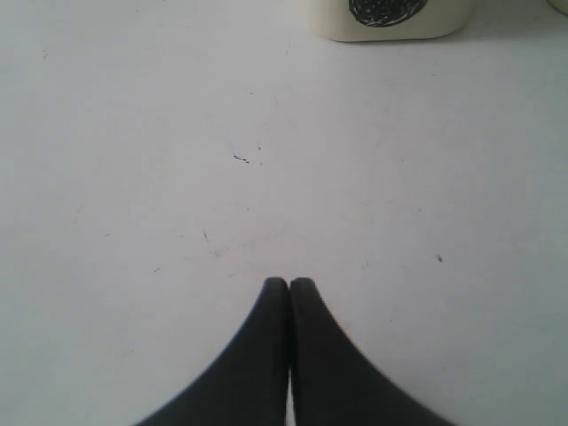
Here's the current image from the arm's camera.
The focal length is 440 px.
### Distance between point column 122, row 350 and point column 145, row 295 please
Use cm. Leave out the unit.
3.1

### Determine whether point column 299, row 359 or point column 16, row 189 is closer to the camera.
point column 299, row 359

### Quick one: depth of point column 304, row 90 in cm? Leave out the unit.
36.7

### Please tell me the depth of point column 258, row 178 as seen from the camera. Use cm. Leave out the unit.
29.8

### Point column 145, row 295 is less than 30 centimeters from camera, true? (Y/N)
Y

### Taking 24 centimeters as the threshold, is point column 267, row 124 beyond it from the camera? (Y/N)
Y

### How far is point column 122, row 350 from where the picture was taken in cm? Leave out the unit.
22.1

